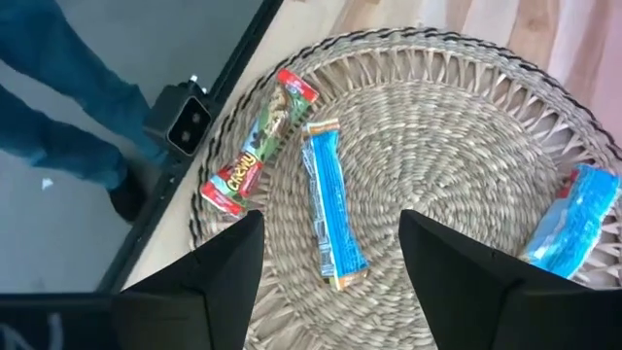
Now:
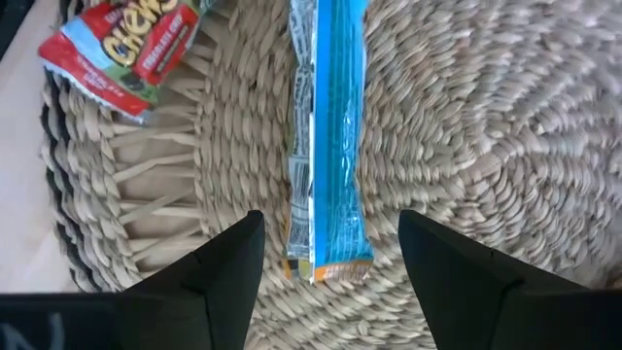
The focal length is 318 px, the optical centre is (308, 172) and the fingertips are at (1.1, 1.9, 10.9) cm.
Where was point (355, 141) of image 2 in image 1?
[346, 208]
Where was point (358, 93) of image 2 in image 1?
[341, 185]
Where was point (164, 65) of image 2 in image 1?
[250, 188]
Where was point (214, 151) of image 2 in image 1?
[275, 227]
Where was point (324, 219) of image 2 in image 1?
[337, 246]
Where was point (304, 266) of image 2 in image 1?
[332, 280]
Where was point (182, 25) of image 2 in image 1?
[257, 169]
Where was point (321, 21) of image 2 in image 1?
[316, 156]
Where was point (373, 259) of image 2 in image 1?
[371, 271]
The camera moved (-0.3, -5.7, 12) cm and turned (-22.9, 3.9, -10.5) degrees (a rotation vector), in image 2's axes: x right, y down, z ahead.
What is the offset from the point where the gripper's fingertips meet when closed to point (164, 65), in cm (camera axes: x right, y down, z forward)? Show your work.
Match in image 1: (250, 188)
Lens distortion: small
With the camera's turn undone = (250, 188) rotated by (22.9, -3.9, 10.5) degrees = (232, 42)
Shift in x = 232 − 164 = 68 px
Pixels from centre = 232 − 308 = -76 px
Depth = (focal length × move right − pixels from centre × move ahead) / shift = (318 × (-0.3) − (-76) × 12) / 68 = (-95.4 − (-912)) / 68 = 816.6 / 68 = 12.0 cm
Right of the camera = (x − centre x) × depth / focal length = (164 − 308) × 12.0 / 318 = -5.4 cm
Down from the camera = (y − centre y) × depth / focal length = (65 − 172) × 12.0 / 318 = -4.0 cm
From the fingertips = (right, down, depth) − fingertips = (-5.4, -4.0, 12.0) − (1.1, 1.9, 10.9) = (-6.5, -5.9, 1.1) cm
Would closing now pinch that exact spot? no
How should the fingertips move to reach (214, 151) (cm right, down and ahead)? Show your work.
Match in image 1: (275, 227)
Lens distortion: small
With the camera's turn undone = (275, 227) rotated by (22.9, -3.9, 10.5) degrees = (254, 89)
Shift in y = 89 − 151 = -62 px
Pixels from centre = 89 − 172 = -83 px
Depth = (focal length × move down − pixels from centre × move ahead) / shift = (318 × (-5.7) − (-83) × 12) / (-62) = (-1812.6 − (-996)) / (-62) = -816.6 / (-62) = 13.2 cm
Right of the camera = (x − centre x) × depth / focal length = (214 − 308) × 13.2 / 318 = -3.9 cm
Down from the camera = (y − centre y) × depth / focal length = (151 − 172) × 13.2 / 318 = -0.9 cm
From the fingertips = (right, down, depth) − fingertips = (-3.9, -0.9, 13.2) − (1.1, 1.9, 10.9) = (-5.0, -2.8, 2.3) cm
Would closing now pinch that exact spot? no
